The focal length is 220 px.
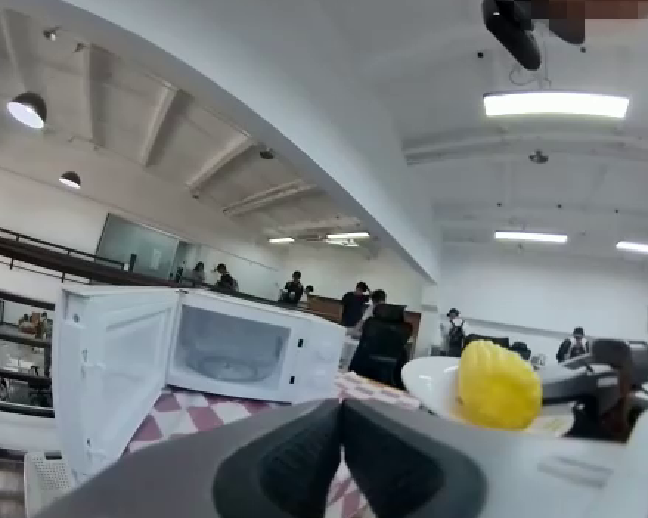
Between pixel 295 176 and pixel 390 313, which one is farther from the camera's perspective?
pixel 295 176

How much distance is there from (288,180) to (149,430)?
4.526 meters

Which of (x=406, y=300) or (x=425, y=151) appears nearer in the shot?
(x=425, y=151)

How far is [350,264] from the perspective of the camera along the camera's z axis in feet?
18.206

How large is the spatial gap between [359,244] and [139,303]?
5.259m

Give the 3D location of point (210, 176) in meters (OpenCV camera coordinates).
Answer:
(-2.430, -1.821, 4.502)

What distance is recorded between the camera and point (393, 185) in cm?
283.0

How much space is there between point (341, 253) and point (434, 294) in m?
2.490

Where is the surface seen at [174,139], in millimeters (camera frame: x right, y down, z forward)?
(-2819, -2347, 3677)

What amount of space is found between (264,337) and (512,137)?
332.7cm

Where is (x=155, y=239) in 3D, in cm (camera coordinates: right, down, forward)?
(-400.4, -55.7, 470.4)

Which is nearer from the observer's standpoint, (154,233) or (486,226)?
(486,226)

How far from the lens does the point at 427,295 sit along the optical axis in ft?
15.829

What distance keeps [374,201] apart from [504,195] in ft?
8.688

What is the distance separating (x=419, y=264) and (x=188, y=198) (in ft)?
17.911

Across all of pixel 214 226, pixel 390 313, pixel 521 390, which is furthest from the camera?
pixel 214 226

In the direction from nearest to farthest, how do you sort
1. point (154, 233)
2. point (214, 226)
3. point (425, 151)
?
point (425, 151)
point (154, 233)
point (214, 226)

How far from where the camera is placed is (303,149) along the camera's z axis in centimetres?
165.8

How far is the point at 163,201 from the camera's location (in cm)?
470.7

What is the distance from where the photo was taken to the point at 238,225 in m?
5.801

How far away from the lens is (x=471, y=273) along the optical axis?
14.493 feet

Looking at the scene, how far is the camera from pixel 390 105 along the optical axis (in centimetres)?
249.3

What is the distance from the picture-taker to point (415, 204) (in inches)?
135.46
